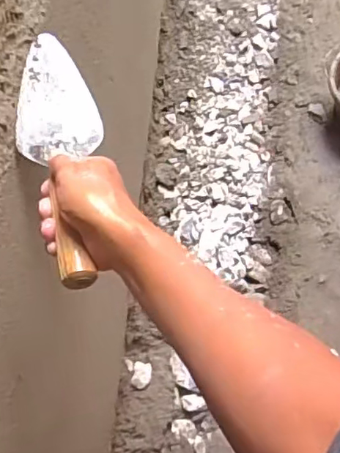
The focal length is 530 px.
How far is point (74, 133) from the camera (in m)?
0.526
